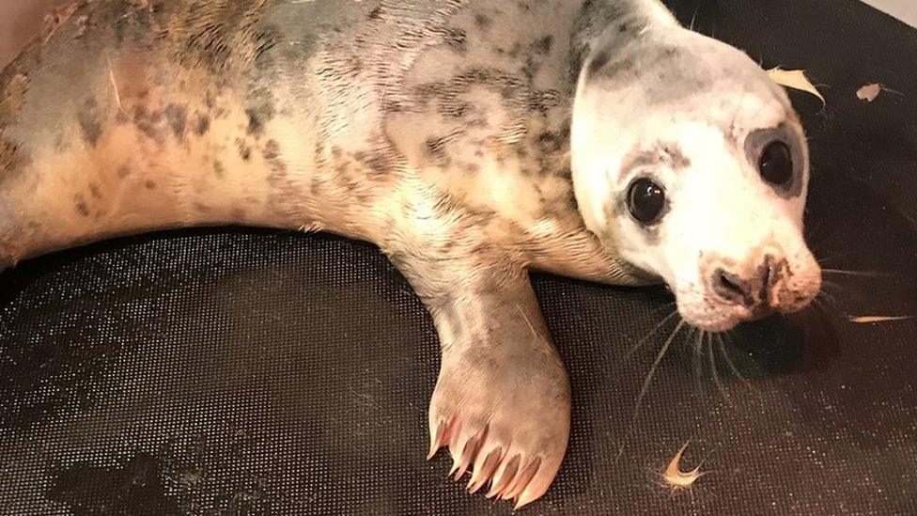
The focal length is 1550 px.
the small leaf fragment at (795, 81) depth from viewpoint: 1057 mm
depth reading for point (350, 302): 978 mm
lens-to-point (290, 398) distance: 941 mm
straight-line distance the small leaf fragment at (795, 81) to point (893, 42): 84 mm
